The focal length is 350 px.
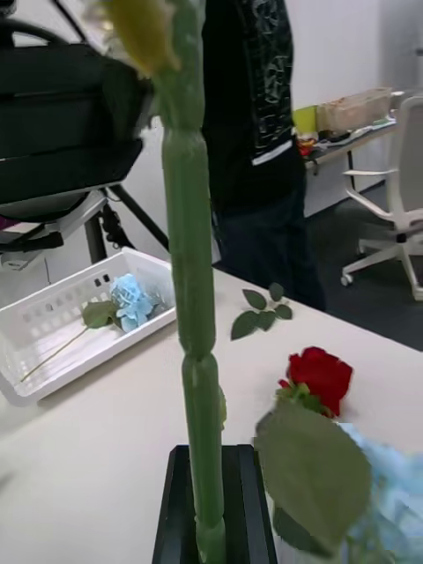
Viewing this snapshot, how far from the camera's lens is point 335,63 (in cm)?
264.1

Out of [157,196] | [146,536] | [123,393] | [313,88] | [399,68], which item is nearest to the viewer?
[146,536]

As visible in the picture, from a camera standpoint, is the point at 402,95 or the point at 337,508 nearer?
the point at 337,508

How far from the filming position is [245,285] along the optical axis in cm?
79.4

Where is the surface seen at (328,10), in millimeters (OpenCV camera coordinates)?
(876, -1975, 2474)

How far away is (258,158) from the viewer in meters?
0.927

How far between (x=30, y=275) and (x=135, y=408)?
5.992 ft

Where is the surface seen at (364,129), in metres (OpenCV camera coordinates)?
(1.033, -1.006, 2.253)

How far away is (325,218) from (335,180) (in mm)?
397

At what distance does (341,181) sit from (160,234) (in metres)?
2.426

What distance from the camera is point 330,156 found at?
193.9cm

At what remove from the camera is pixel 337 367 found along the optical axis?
0.416m

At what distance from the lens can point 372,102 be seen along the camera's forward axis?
7.521 feet

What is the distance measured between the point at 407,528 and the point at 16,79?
0.350 m

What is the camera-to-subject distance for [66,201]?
215mm

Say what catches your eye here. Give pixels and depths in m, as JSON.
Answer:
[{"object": "blue flower", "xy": [131, 300], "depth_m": 0.703}]

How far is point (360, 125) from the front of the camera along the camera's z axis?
7.703 ft

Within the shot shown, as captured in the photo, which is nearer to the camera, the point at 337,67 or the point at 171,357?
the point at 171,357
